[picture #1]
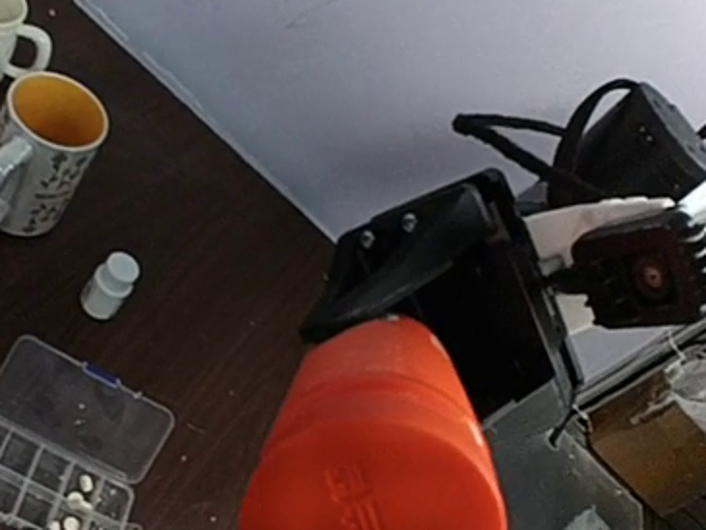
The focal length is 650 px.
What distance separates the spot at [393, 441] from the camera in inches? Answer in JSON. {"answer_in": 4.5}
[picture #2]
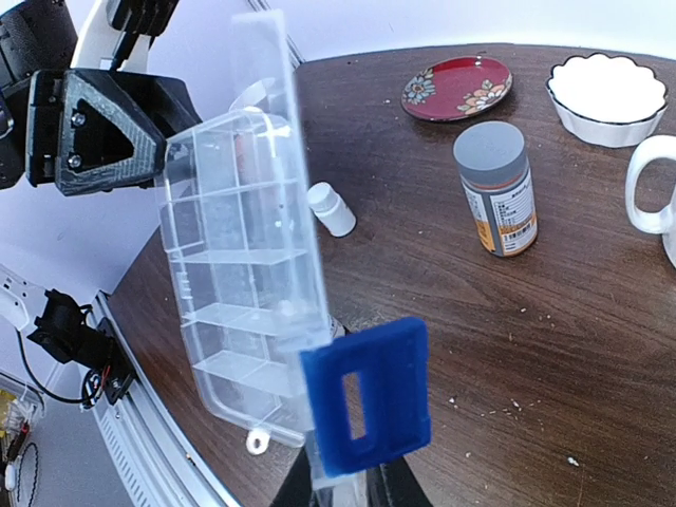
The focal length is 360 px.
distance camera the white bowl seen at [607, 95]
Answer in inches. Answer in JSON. {"answer_in": 12.3}
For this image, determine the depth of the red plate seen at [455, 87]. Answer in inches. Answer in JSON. {"answer_in": 17.6}
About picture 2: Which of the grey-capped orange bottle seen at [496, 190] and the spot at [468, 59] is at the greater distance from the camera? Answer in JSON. {"answer": "spot at [468, 59]"}
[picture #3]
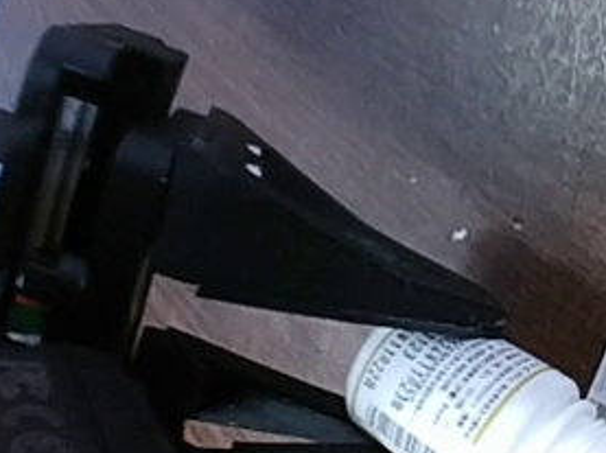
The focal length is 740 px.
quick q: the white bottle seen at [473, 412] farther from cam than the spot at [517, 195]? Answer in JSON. {"answer": false}
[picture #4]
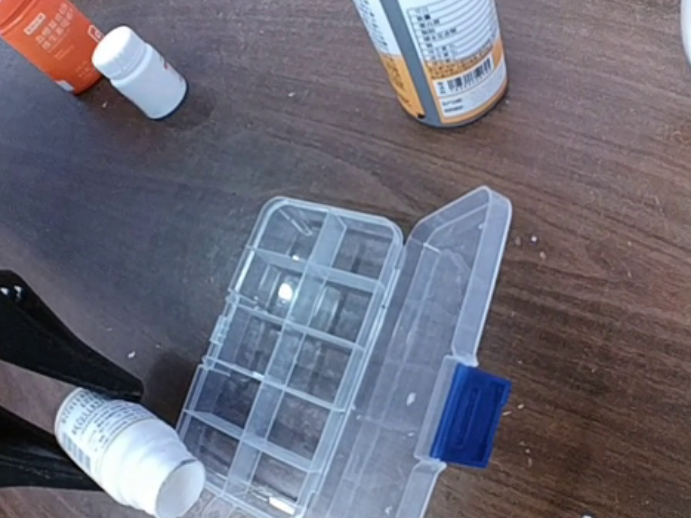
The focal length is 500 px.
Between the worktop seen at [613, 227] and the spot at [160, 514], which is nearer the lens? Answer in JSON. {"answer": "spot at [160, 514]"}
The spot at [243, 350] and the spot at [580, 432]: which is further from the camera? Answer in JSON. {"answer": "spot at [243, 350]"}
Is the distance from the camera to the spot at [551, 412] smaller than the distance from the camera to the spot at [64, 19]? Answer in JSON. {"answer": true}
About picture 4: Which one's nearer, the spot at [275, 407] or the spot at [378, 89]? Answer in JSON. {"answer": "spot at [275, 407]"}
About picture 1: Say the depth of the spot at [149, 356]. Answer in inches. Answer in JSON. {"answer_in": 21.2}
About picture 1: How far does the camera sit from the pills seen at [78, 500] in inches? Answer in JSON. {"answer_in": 16.3}
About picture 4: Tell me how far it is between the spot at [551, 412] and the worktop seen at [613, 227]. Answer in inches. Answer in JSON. {"answer_in": 3.1}
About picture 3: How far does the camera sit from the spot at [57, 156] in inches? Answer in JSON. {"answer_in": 4.6}
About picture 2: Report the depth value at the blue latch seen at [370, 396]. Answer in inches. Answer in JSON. {"answer_in": 2.2}
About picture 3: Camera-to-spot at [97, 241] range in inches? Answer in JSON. {"answer_in": 4.5}
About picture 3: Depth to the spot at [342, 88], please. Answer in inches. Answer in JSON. {"answer_in": 9.6}
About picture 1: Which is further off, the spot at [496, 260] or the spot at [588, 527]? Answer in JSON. {"answer": "spot at [588, 527]"}
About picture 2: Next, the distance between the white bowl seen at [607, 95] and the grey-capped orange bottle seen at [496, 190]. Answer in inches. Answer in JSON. {"answer_in": 10.3}
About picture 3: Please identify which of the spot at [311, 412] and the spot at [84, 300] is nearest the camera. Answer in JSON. {"answer": "spot at [84, 300]"}
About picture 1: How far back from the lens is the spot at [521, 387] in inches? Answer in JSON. {"answer_in": 9.7}
